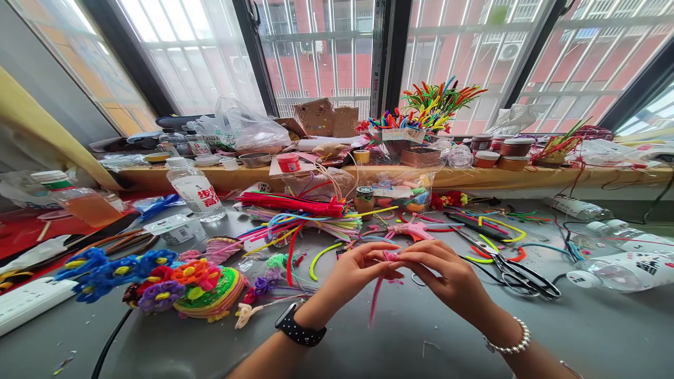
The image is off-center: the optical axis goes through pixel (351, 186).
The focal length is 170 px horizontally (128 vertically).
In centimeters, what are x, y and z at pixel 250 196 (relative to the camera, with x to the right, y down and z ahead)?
(-28.1, 3.7, 46.5)

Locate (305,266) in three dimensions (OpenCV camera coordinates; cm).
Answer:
(-8.9, 20.6, 32.4)

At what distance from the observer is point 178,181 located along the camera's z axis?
372mm

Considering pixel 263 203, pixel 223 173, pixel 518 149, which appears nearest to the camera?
pixel 263 203

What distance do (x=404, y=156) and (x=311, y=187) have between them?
34.4 centimetres

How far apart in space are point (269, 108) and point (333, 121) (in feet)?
1.265

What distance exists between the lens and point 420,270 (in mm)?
203

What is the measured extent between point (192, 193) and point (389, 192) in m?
0.500

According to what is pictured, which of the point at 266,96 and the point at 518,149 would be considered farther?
the point at 266,96

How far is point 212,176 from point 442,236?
77.3cm

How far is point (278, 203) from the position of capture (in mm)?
418

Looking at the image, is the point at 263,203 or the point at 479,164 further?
the point at 479,164

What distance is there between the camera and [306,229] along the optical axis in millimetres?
431

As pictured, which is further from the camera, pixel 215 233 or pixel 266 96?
pixel 266 96

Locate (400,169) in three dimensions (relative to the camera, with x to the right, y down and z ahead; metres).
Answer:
(0.148, -0.071, 0.506)

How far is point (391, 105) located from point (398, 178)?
0.755 meters

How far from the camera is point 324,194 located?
0.553 metres

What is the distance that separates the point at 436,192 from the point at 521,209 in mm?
280

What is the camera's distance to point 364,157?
1.938 feet

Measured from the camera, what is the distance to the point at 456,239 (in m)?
0.401

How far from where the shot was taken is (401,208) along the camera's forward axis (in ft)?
1.691

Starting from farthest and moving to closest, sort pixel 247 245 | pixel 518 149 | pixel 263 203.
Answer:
pixel 518 149, pixel 263 203, pixel 247 245

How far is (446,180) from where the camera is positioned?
51.5 centimetres
